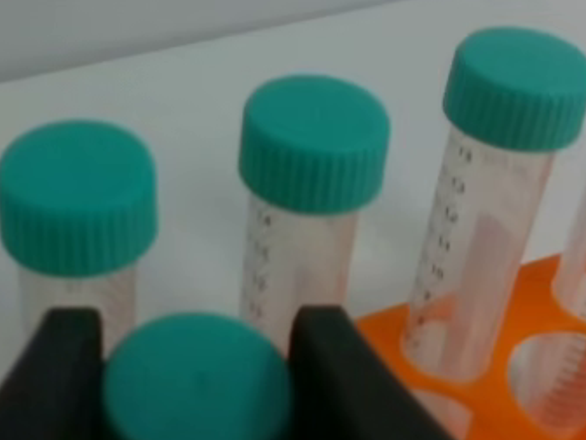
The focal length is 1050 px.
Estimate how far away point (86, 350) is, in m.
0.11
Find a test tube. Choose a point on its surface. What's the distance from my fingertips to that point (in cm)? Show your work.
Where the fingertips would meet: pixel (199, 384), depth ~ 12.4 cm
Test tube: pixel (197, 414), depth ~ 10.5 cm
Forward = object depth - fingertip depth = 10.5 - 12.4 = -1.9 cm
Right of the fingertips ~ -0.1 cm
Down from the fingertips ~ -0.2 cm
Straight-line distance = sqrt(forward**2 + right**2 + down**2) = sqrt((-1.9)**2 + (-0.1)**2 + (-0.2)**2) = 1.9 cm
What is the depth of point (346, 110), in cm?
15.3
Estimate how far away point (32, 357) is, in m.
0.11
